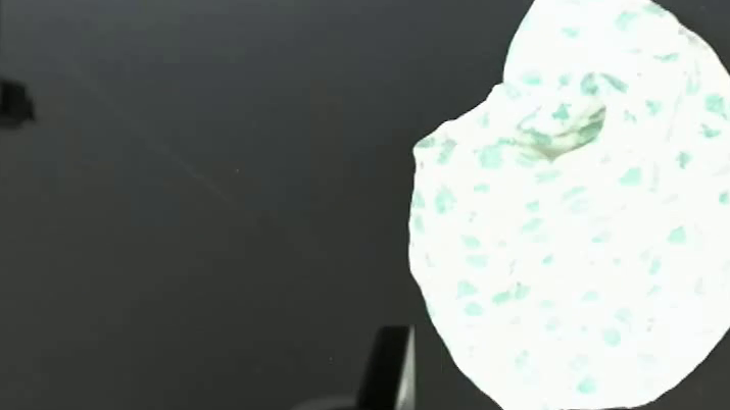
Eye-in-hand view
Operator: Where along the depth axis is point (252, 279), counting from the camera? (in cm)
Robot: About 47.6 cm.
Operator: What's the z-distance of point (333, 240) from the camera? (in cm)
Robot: 45.3 cm.
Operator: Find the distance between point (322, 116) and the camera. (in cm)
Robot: 42.9 cm or so.
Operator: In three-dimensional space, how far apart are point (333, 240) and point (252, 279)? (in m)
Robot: Roughly 0.061 m.
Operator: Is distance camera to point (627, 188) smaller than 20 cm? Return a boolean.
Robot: false
